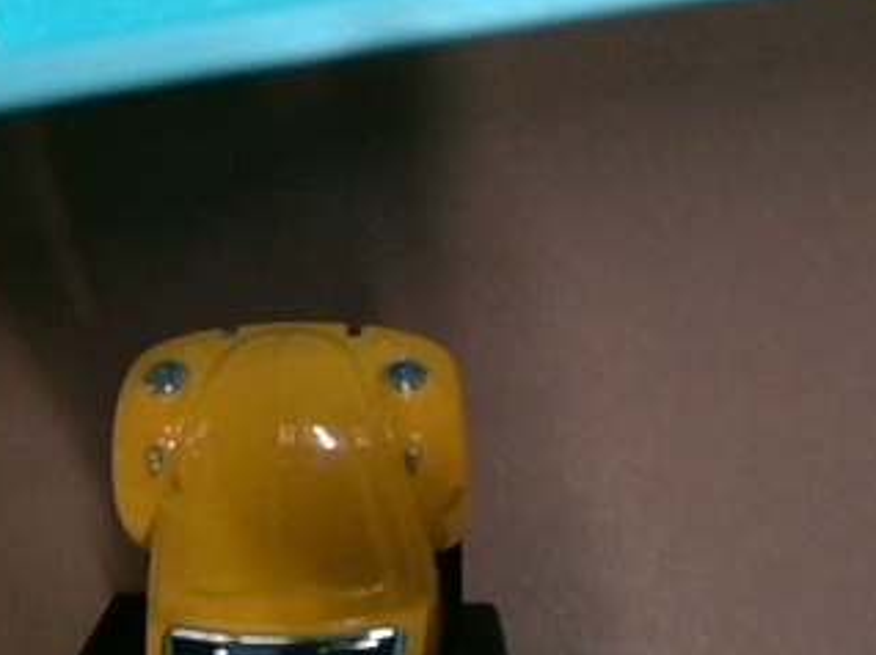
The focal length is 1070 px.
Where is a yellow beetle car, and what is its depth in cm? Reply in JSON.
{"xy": [290, 455], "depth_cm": 13.6}
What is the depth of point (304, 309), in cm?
19.1
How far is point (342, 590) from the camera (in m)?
0.13
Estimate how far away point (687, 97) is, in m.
0.18
